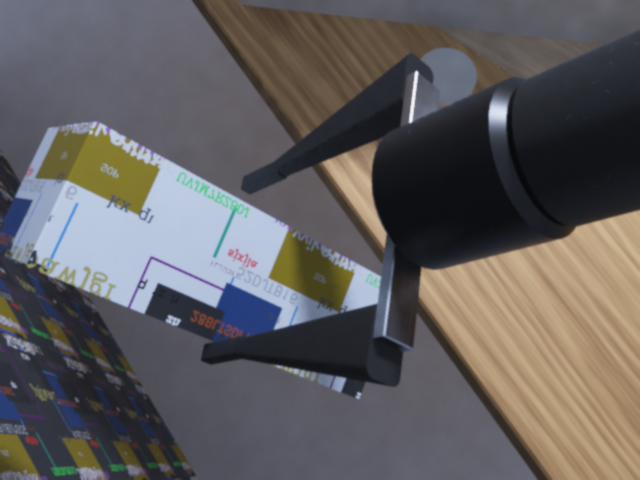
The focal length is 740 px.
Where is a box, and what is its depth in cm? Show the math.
Pixel: (172, 243)
Endpoints: (161, 320), (224, 191)
Span in pixels = √((224 - 161)² + (320 - 191)²) = 144 px
True span ≈ 6.6 cm
Depth = focal length × true span / span in pixels = 740 × 6.6 / 144 = 33.9 cm
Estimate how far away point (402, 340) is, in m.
0.27
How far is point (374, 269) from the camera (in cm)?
128.3
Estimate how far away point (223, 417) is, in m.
1.21
